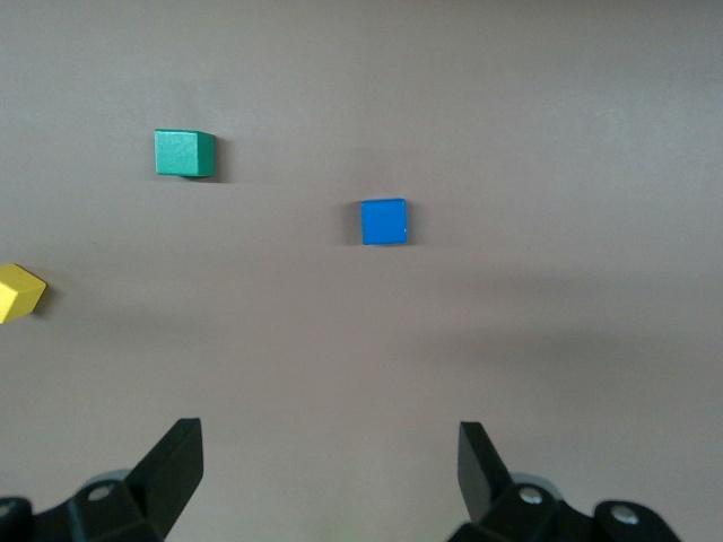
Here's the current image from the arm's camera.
[request] From the camera, which is not to the left of the other, the block at column 184, row 151 or the blue cube at column 382, row 215?
[reply] the blue cube
[request] Which sideways nudge to the blue cube at column 382, row 215 is the risky one with the block at column 184, row 151 nearby, left or right from the camera's view?
[reply] left
